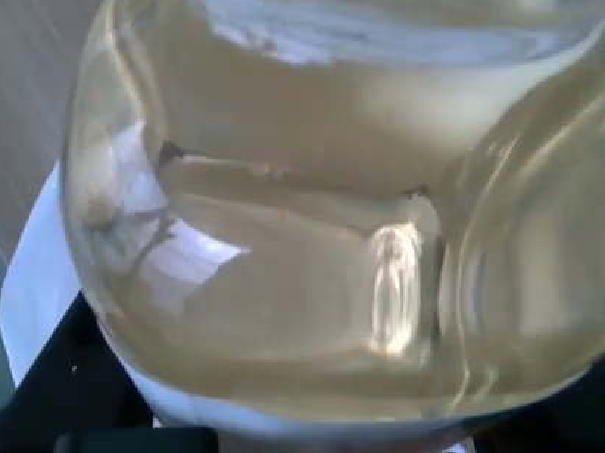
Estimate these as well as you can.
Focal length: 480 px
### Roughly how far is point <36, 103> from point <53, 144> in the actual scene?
Approximately 5.4 cm.

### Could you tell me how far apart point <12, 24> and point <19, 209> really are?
They're about 22.8 cm apart.

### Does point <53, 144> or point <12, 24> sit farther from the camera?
The more distant is point <12, 24>.

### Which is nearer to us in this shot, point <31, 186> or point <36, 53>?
Point <31, 186>, I think.

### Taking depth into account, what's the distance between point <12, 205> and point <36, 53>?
I get 17.5 cm.

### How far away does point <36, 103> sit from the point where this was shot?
It's roughly 41.3 cm from the lens.

